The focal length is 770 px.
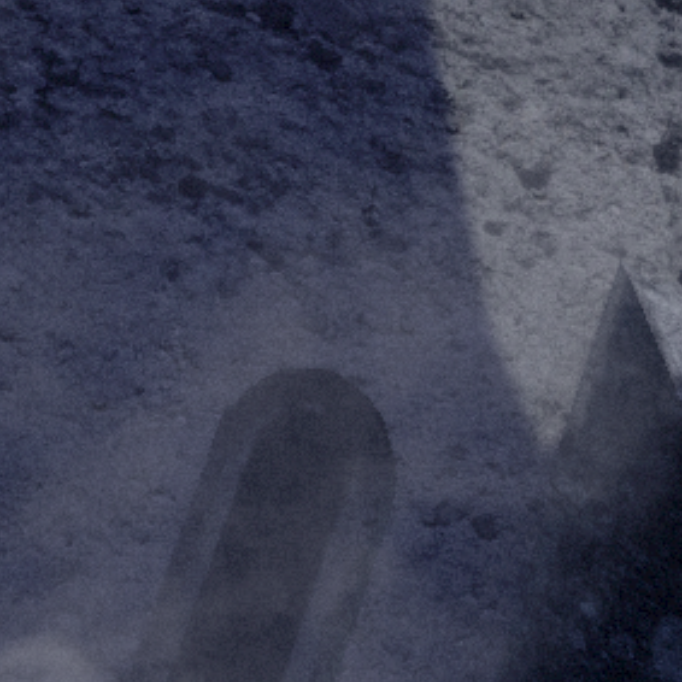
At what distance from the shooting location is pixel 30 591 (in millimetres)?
3962

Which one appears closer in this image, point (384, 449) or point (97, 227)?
point (97, 227)

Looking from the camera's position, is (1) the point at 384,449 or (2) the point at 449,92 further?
(1) the point at 384,449

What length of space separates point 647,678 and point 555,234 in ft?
6.64

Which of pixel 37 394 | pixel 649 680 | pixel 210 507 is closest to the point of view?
pixel 649 680

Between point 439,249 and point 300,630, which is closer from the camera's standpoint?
point 439,249

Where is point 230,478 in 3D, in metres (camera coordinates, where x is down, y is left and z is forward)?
(0.69, 0.61, 4.25)

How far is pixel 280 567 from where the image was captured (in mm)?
4335

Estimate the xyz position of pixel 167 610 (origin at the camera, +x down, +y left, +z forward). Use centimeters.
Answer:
(137, 93, 428)

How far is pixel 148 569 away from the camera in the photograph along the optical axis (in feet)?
13.2

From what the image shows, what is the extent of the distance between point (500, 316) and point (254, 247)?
4.39ft

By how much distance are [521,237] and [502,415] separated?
93 cm

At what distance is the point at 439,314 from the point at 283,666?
6.65 ft

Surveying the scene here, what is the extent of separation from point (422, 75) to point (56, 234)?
208cm

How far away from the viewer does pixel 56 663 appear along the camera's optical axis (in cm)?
402

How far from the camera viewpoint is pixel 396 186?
3.99 metres

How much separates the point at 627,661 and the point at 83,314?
2.93 meters

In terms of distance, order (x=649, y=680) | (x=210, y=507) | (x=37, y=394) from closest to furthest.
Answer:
1. (x=649, y=680)
2. (x=37, y=394)
3. (x=210, y=507)

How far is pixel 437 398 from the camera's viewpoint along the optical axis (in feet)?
13.6

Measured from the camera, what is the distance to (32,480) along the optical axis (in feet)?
12.8

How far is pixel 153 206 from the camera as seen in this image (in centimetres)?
383

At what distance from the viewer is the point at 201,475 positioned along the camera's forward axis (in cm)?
423

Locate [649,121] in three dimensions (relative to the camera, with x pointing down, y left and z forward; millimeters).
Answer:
(-1206, -1654, 4145)
